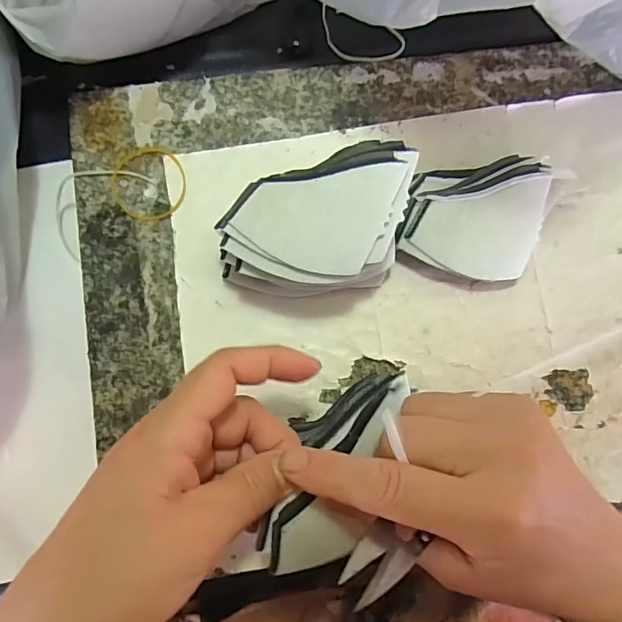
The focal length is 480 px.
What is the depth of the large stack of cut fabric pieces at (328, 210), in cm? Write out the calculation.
Edges: (219, 220), (403, 220)
Physical size ≈ 10.4 cm
Size in the image = 403 - 219 = 184 px
Depth = focal length · physical size / size in the image = 480 · 10.4 / 184 = 27.1 cm
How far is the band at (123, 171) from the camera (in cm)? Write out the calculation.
Edges: (147, 146), (147, 223)
Physical size ≈ 4.7 cm
Size in the image = 223 - 146 = 77 px
Depth = focal length · physical size / size in the image = 480 · 4.7 / 77 = 29.3 cm
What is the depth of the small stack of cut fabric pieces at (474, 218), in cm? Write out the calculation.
Edges: (403, 218), (544, 218)
Physical size ≈ 8.6 cm
Size in the image = 544 - 403 = 141 px
Depth = focal length · physical size / size in the image = 480 · 8.6 / 141 = 29.3 cm
